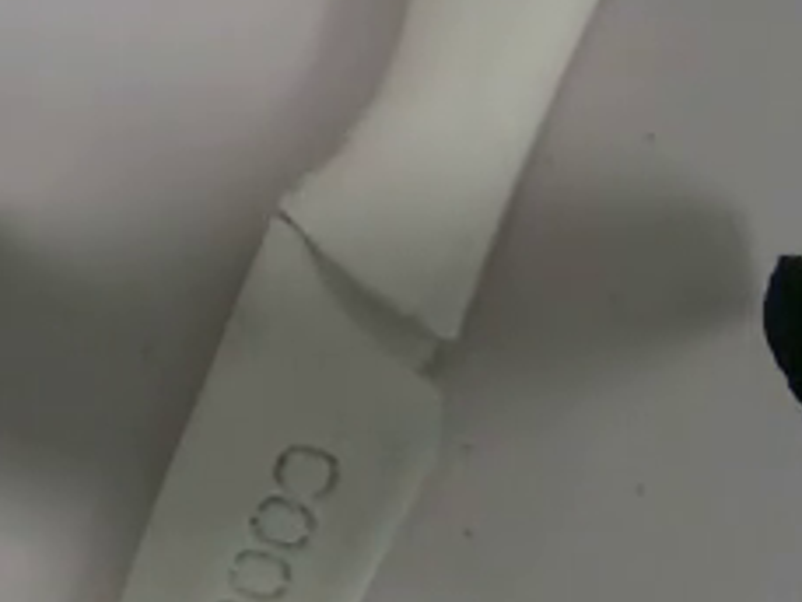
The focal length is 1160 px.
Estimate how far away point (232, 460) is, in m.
0.14
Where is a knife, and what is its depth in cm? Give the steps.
Location: (313, 432)
Edge pixels: (262, 248), (460, 328)
Size in the image = √((460 - 262)² + (328 - 248)²) = 214 px
Actual size ≈ 2.5 cm
Depth = focal length · actual size / size in the image = 1160 · 2.5 / 214 = 13.6 cm
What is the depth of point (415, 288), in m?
0.13
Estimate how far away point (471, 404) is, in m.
0.14
